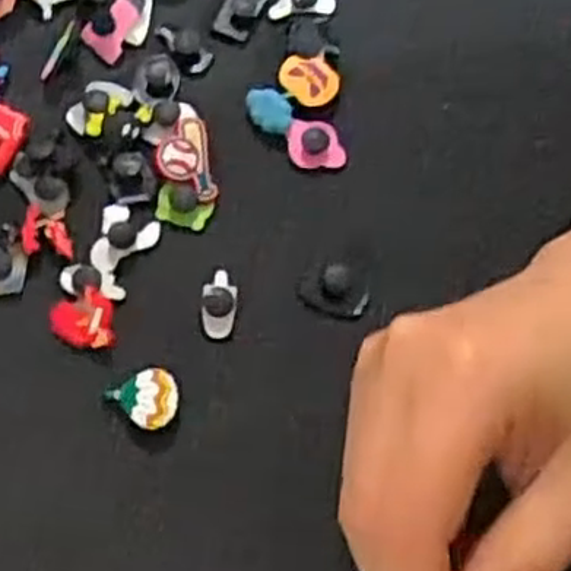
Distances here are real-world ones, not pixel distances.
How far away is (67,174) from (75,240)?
0.03 m

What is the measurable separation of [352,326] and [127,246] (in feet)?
0.31

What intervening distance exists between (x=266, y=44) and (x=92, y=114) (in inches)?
3.33

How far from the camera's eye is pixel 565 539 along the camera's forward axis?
261mm

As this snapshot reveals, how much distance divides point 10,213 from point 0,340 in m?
0.05

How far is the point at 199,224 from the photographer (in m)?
0.40

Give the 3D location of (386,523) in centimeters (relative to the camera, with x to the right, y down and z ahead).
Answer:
(2.4, 5.8, 25.5)

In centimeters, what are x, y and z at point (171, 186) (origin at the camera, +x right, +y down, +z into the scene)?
(-4.7, -4.1, 39.3)

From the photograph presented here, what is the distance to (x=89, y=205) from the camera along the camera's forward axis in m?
0.39

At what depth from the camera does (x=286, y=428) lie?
0.38m

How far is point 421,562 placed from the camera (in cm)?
25.1

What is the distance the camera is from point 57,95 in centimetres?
40.6

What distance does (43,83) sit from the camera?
404 mm

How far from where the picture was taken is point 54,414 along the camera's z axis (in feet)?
1.22

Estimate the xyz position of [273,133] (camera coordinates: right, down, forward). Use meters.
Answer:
(-0.005, -0.064, 0.406)

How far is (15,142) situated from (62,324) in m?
0.08

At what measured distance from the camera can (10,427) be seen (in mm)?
368

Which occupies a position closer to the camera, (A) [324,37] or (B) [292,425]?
(B) [292,425]

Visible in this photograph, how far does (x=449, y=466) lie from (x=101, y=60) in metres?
0.25
